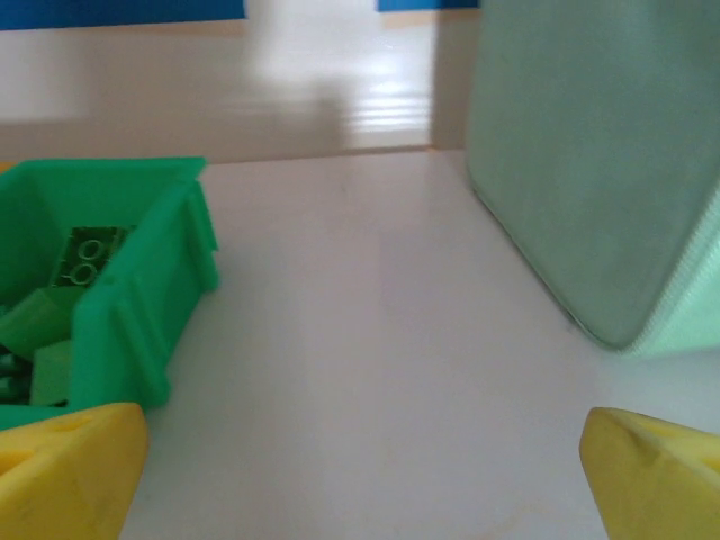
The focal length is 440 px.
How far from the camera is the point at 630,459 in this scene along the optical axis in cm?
7.9

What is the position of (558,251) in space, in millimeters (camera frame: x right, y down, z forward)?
(122, -11, 267)

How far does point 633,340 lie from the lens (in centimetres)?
20.8

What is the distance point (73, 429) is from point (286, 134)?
440 millimetres

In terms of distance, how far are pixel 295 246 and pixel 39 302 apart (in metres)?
0.165

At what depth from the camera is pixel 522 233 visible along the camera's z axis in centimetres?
30.8

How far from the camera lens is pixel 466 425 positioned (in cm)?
20.4

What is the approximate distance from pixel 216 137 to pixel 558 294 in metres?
0.381

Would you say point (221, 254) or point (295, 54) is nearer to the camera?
point (221, 254)

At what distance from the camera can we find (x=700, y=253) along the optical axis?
17.4 centimetres

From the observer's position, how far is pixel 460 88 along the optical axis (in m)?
0.464

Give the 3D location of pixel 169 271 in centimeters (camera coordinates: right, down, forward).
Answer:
(-9.8, 0.1, 23.0)

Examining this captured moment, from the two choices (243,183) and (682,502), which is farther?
(243,183)

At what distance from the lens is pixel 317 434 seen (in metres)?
0.203

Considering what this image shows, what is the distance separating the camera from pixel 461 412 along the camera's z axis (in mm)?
210

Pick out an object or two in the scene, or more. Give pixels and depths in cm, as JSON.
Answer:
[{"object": "green bin", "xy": [145, 304], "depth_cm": 19.0}, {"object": "mint case", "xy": [585, 169], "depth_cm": 23.5}]

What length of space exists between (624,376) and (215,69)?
0.434 metres

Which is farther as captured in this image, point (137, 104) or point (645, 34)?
point (137, 104)
